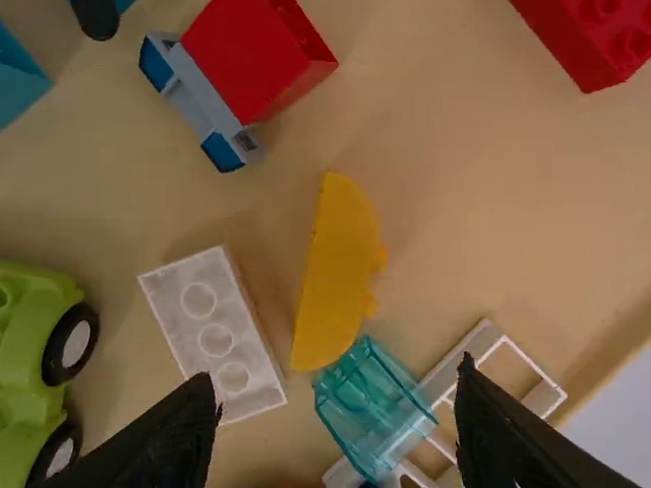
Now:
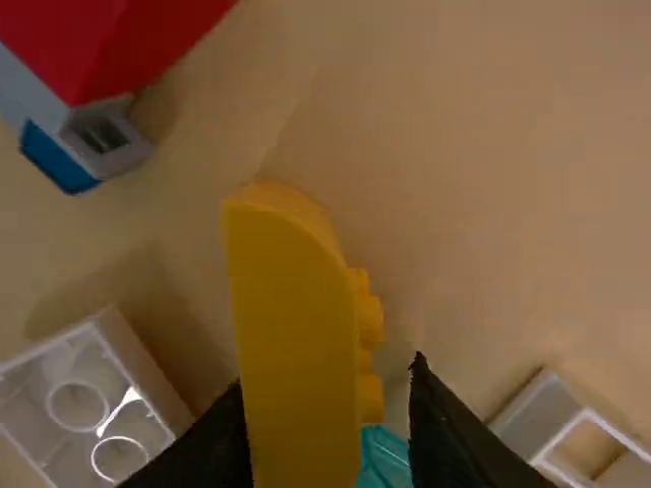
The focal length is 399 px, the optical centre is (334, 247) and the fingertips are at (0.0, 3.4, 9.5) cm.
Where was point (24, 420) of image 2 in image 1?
[165, 306]
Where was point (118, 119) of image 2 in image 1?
[250, 136]
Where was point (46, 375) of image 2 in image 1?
[182, 279]
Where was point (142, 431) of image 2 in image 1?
[234, 320]
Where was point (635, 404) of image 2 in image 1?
[542, 348]
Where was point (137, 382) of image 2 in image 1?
[238, 288]
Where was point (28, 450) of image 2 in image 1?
[164, 327]
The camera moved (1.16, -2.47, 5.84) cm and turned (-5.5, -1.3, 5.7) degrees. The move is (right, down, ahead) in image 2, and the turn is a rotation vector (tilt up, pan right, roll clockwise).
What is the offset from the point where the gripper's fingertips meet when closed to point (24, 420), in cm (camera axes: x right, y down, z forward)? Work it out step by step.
Match in image 1: (165, 306)
Lens distortion: small
With the camera's turn undone = (165, 306) rotated by (5.5, 1.3, -5.7) degrees = (182, 283)
Shift in x = 182 - 24 = 158 px
Pixels from centre = 182 - 334 = -152 px
Depth = (focal length × move right - pixels from centre × move ahead) / shift = (399 × 1.16 - (-152) × 5.84) / 158 = (462.84 - (-887.68)) / 158 = 1350.52 / 158 = 8.5 cm
Right of the camera = (x - centre x) × depth / focal length = (24 - 334) × 8.5 / 399 = -6.6 cm
Down from the camera = (y - centre y) × depth / focal length = (420 - 247) × 8.5 / 399 = 3.7 cm
From the fingertips = (right, down, depth) - fingertips = (-6.6, 3.7, 8.5) - (0.0, 3.4, 9.5) = (-6.6, 0.3, -1.0) cm
Between the fingers? no
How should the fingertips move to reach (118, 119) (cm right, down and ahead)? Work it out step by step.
Match in image 1: (250, 136)
Lens distortion: small
With the camera's turn undone = (250, 136) rotated by (5.5, 1.3, -5.7) degrees = (244, 103)
Shift in x = 244 - 118 = 126 px
Pixels from centre = 244 - 334 = -90 px
Depth = (focal length × move right - pixels from centre × move ahead) / shift = (399 × 1.16 - (-90) × 5.84) / 126 = (462.84 - (-525.6)) / 126 = 988.44 / 126 = 7.8 cm
Right of the camera = (x - centre x) × depth / focal length = (118 - 334) × 7.8 / 399 = -4.2 cm
Down from the camera = (y - centre y) × depth / focal length = (119 - 247) × 7.8 / 399 = -2.5 cm
From the fingertips = (right, down, depth) - fingertips = (-4.2, -2.5, 7.8) - (0.0, 3.4, 9.5) = (-4.2, -5.9, -1.7) cm
Between the fingers? no
